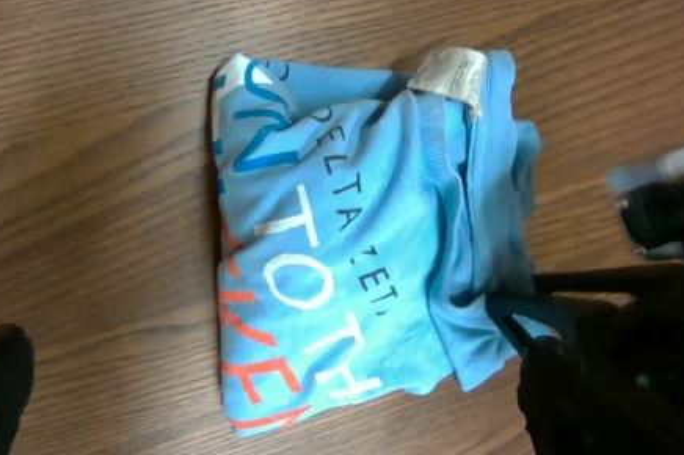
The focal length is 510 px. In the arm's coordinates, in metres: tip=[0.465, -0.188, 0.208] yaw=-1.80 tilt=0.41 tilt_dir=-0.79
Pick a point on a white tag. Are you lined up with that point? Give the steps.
White tag: at (452, 71)
Spot straight below the gripper: (199, 191)
Offset right in the image: about 0.127 m
Offset up in the image: about 0.069 m
Image right, in the arm's axes = (cos(yaw), sin(yaw)) = (cos(-1.80), sin(-1.80)) = (-0.227, -0.974)
Image up, in the arm's axes = (-sin(yaw), cos(yaw)) = (0.974, -0.227)
Move = offset right * image right + offset up * image up = 0.127 * (-0.227, -0.974) + 0.069 * (0.974, -0.227) = (0.038, -0.139) m
Goal = tip + move = (0.465, -0.188) + (0.038, -0.139) = (0.503, -0.327) m
Length of the move = sqrt(0.038^2 + (-0.139)^2) = 0.144 m
Lined up (within 0.02 m)? 0.144 >= 0.02, so no
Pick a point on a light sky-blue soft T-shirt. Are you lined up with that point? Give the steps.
Light sky-blue soft T-shirt: at (375, 182)
Spot straight below the gripper: (199, 191)
Offset right in the image: about 0.083 m
Offset up in the image: about 0.012 m
Image right, in the arm's axes = (cos(yaw), sin(yaw)) = (cos(-1.80), sin(-1.80)) = (-0.227, -0.974)
Image up, in the arm's axes = (-sin(yaw), cos(yaw)) = (0.974, -0.227)
Move = offset right * image right + offset up * image up = 0.083 * (-0.227, -0.974) + 0.012 * (0.974, -0.227) = (-0.007, -0.084) m
Goal = tip + move = (0.465, -0.188) + (-0.007, -0.084) = (0.458, -0.272) m
Length of the move = sqrt((-0.007)^2 + (-0.084)^2) = 0.084 m
Lined up (within 0.02 m)? 0.084 >= 0.02, so no
